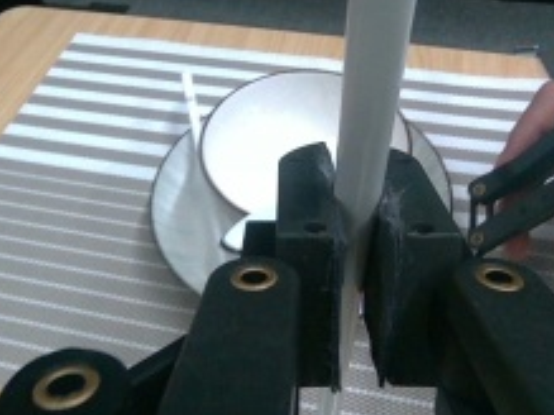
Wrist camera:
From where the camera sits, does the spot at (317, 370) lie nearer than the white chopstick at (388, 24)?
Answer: nope
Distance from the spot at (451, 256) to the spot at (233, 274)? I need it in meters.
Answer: Roughly 0.03 meters in a straight line.
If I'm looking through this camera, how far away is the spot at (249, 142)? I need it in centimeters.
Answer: Looks like 33 centimeters.
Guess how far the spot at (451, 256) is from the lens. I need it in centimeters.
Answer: It's 8 centimeters away.
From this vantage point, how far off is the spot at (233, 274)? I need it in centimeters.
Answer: About 7 centimeters.
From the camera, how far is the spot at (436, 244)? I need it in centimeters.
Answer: About 8 centimeters.
